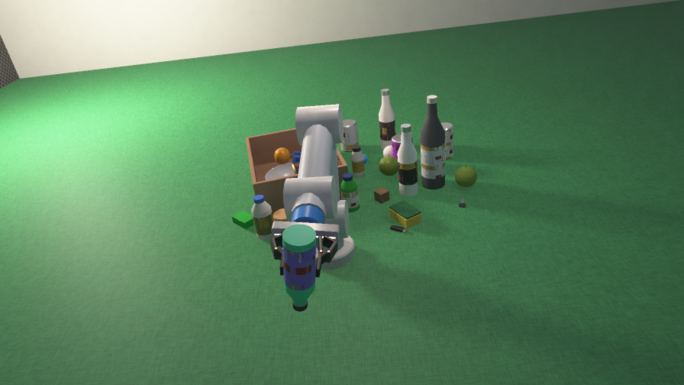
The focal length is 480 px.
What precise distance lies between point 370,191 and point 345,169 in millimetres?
136

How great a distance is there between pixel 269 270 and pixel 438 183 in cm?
62.2

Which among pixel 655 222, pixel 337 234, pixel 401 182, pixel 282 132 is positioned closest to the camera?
pixel 337 234

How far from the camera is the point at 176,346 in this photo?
3.554 feet

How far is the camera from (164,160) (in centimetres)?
201.1

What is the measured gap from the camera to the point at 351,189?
1.46m

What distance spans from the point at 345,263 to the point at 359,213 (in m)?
0.26

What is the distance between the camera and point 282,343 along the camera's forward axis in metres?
1.06

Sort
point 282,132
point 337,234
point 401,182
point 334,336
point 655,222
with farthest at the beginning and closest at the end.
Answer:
1. point 282,132
2. point 401,182
3. point 655,222
4. point 334,336
5. point 337,234

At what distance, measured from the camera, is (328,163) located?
45.01 inches

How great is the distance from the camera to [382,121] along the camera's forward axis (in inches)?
71.36

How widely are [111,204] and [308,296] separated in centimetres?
111.3

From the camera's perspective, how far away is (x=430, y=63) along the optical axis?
285.3 cm

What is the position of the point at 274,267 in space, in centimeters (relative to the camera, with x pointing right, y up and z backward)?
(-18.2, -20.3, -129.6)

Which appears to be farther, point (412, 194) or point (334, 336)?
point (412, 194)

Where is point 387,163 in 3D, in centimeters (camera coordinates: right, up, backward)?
(15.5, 9.8, -164.3)

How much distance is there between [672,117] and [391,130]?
1.09 meters

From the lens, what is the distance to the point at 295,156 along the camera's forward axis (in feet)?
5.28

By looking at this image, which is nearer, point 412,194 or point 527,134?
point 412,194

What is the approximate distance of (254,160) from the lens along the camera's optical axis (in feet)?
6.09

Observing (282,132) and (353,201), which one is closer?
(353,201)

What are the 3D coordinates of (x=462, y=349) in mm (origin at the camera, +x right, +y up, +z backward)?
(249, -323, -990)

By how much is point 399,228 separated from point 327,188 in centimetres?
39.0
